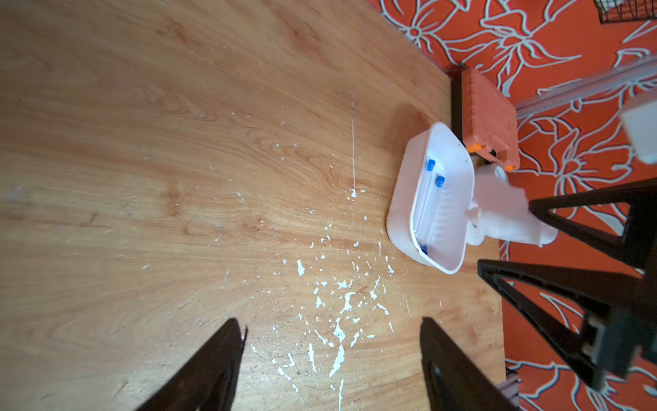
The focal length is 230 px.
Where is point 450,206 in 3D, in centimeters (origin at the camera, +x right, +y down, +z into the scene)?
(24.9, 1.5, 48.6)

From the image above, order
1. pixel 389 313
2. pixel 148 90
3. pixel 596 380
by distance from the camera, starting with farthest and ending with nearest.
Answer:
pixel 389 313 → pixel 148 90 → pixel 596 380

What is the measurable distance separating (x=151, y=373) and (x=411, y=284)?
38.6 centimetres

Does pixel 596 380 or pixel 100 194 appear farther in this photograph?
pixel 100 194

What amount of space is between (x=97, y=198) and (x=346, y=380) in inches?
14.19

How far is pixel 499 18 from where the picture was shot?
499mm

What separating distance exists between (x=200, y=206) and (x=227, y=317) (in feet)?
0.392

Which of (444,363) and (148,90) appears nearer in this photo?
(444,363)

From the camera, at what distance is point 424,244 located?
451 mm

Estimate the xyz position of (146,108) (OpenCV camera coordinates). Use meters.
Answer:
(-0.192, -0.087, 0.237)

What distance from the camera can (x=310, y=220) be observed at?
0.329 metres

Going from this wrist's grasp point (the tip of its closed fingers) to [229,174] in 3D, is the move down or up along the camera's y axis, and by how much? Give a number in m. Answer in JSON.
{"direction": "up", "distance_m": 0.078}

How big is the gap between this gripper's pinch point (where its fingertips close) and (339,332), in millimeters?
273

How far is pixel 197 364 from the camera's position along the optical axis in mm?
71

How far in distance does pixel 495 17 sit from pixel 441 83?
5.88 inches

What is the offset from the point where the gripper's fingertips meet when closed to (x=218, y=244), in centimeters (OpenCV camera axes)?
(-12.9, -0.3, 16.5)

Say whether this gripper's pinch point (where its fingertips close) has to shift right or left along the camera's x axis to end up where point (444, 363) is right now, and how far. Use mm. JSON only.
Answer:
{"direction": "right", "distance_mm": 35}

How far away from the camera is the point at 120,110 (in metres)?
0.225

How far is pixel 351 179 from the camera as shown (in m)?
0.382

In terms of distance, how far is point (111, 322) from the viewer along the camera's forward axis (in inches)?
8.10

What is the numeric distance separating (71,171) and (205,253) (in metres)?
0.130

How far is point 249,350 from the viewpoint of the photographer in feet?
0.872

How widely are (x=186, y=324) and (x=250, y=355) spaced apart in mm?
79

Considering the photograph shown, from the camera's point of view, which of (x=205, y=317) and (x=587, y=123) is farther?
(x=587, y=123)

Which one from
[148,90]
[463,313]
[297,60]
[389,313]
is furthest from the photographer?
[463,313]

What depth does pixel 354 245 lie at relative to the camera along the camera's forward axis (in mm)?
368

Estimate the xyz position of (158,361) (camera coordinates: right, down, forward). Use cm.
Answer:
(-16.7, 14.6, 22.0)
